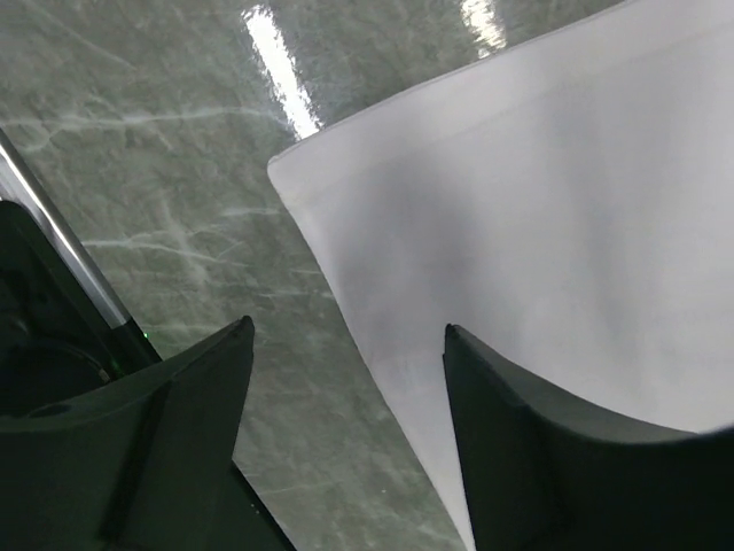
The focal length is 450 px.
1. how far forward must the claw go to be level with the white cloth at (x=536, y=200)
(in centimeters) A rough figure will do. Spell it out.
Seven centimetres.
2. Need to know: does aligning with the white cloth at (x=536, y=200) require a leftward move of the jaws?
No.
